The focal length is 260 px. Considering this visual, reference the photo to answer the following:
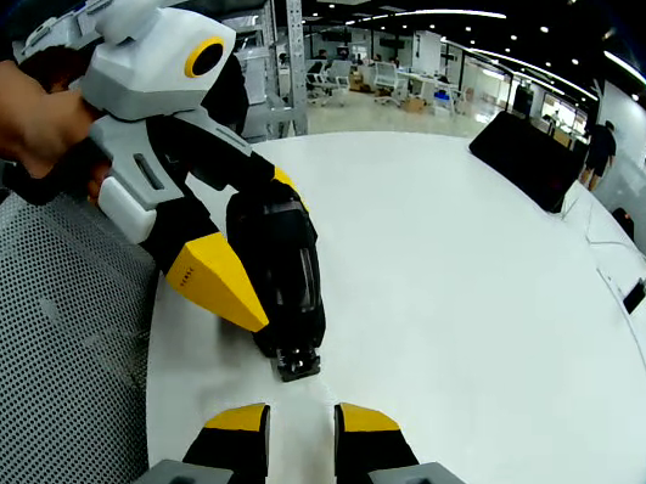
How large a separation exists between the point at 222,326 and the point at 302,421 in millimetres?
89

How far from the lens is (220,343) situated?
0.522ft

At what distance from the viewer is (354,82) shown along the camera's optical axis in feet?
10.189

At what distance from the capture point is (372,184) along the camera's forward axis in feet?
1.057

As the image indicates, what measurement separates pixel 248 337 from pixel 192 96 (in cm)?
16.9

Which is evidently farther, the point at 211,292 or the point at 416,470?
the point at 211,292

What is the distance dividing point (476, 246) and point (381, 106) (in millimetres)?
3418

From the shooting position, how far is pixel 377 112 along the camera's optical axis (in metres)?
2.848

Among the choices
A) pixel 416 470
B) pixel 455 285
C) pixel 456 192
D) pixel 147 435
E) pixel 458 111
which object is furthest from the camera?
pixel 458 111

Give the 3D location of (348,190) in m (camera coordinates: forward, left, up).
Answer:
(0.307, -0.031, 0.063)

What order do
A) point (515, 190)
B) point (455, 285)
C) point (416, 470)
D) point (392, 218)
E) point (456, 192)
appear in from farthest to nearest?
point (515, 190), point (456, 192), point (392, 218), point (455, 285), point (416, 470)

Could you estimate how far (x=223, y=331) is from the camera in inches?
6.55

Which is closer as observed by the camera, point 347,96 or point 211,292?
point 211,292

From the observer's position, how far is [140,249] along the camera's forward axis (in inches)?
8.37

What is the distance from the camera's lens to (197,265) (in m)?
0.095

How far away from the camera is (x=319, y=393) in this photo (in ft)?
0.445

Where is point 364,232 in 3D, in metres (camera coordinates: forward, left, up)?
(0.247, -0.040, 0.009)

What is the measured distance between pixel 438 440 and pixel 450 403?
0.088 feet

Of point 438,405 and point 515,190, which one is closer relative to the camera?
point 438,405

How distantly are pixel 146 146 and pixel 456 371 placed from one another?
233mm

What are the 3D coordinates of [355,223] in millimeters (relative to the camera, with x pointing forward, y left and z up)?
(259, -33, 19)

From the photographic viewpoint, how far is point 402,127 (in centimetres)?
254.4

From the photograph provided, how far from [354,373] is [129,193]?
159 millimetres
